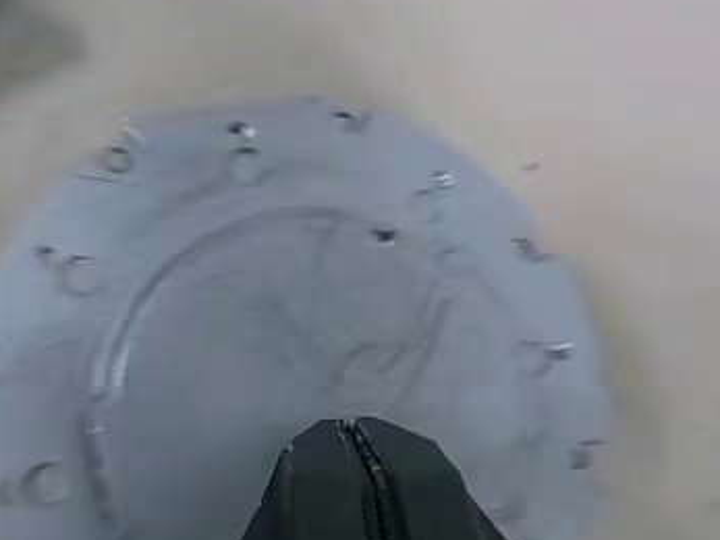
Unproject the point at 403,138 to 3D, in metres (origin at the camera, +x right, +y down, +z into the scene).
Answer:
(0.006, -0.019, 0.122)

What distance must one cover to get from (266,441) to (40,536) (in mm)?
29

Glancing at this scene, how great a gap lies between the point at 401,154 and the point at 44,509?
68 millimetres

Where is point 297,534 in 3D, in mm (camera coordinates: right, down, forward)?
(-5, 22, 66)

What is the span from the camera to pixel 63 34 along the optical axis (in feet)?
0.64

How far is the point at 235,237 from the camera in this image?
0.11 meters

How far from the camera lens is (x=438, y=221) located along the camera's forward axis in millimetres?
117

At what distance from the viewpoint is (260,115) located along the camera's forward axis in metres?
0.12

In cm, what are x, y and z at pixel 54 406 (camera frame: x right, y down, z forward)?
(-3.7, 1.6, 9.5)

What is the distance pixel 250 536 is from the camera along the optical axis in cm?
7.1

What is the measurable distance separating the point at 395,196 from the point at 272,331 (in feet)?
0.09

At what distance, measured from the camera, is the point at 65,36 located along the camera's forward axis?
0.638 ft

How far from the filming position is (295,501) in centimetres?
7.0

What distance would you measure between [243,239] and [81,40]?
0.368 ft

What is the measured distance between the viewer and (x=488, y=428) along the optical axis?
0.358 feet

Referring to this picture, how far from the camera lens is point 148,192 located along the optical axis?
0.355ft
